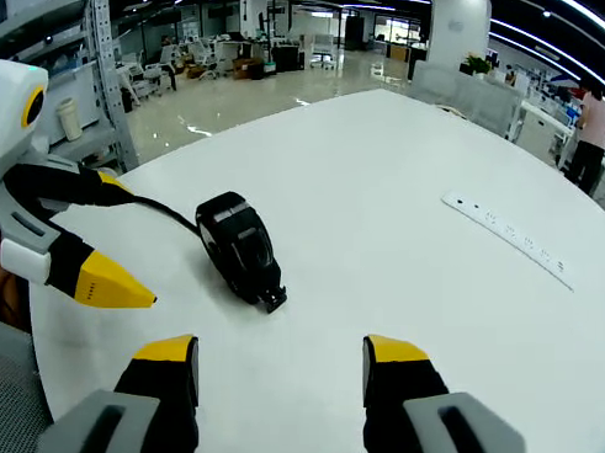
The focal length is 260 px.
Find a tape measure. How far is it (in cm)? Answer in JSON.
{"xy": [240, 249], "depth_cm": 20.8}
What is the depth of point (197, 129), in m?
2.585
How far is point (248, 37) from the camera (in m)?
4.403
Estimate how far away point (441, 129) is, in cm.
60.7
